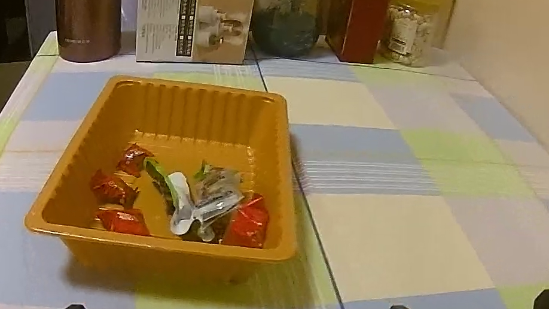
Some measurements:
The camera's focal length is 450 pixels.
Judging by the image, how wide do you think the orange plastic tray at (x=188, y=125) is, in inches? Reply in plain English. The orange plastic tray at (x=188, y=125) has a width of 8.4 in.
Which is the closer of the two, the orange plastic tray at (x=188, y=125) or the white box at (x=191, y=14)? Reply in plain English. Of the orange plastic tray at (x=188, y=125) and the white box at (x=191, y=14), the one in front from the camera's view is the orange plastic tray.
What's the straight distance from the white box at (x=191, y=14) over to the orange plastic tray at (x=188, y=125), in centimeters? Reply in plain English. Taking depth into account, the white box at (x=191, y=14) and the orange plastic tray at (x=188, y=125) are 23.7 cm apart.
